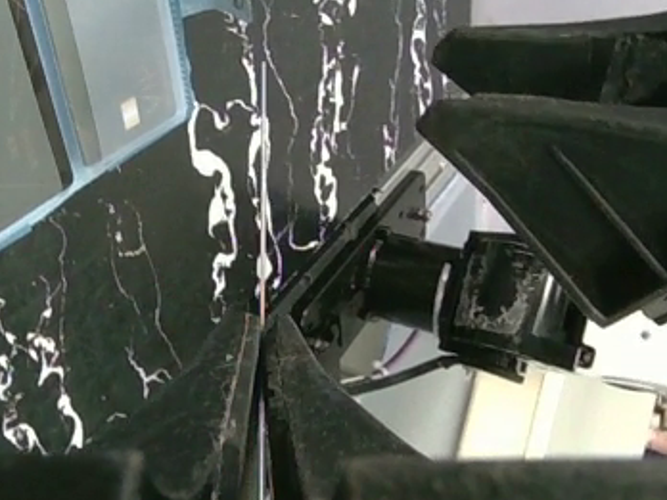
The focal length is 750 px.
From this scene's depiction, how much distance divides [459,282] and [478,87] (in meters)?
0.246

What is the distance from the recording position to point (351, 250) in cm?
49.7

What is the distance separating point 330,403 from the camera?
9.6 cm

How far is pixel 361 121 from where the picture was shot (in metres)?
0.493

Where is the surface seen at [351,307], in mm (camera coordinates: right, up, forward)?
(12, -38, 512)

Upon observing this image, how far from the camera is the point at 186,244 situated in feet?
1.138

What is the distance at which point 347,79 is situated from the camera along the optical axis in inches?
18.21

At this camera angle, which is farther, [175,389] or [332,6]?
[332,6]

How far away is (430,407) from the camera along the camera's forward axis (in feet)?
2.537

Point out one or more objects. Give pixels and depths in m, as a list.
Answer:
- grey card (108,22): 0.260 m

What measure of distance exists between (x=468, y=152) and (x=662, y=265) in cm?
6.1

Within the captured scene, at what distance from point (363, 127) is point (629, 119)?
310 millimetres

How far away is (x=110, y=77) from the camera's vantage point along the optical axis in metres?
0.266

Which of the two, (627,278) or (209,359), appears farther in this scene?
(627,278)

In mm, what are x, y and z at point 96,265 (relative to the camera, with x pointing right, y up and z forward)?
(-95, -6, 294)

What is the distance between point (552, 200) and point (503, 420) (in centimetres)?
70.2

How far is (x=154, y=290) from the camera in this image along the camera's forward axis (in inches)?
13.07

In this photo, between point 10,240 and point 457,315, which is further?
point 457,315
